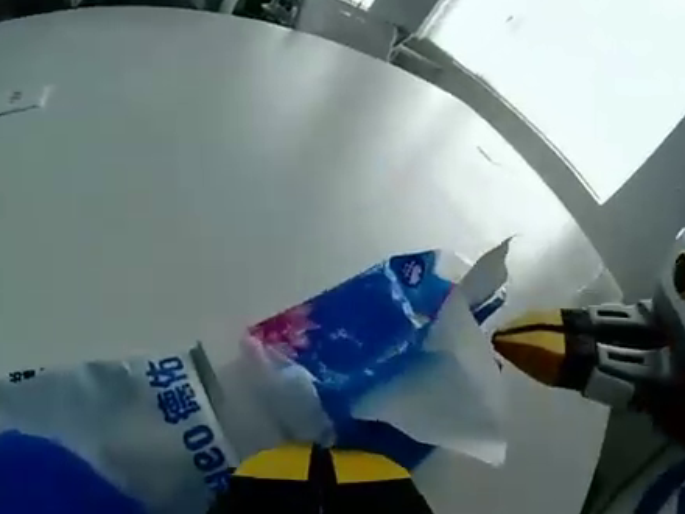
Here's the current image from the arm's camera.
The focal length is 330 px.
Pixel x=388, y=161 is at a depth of 389 mm.
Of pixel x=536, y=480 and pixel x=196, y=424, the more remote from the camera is pixel x=536, y=480.
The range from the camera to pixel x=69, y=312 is 131 mm.
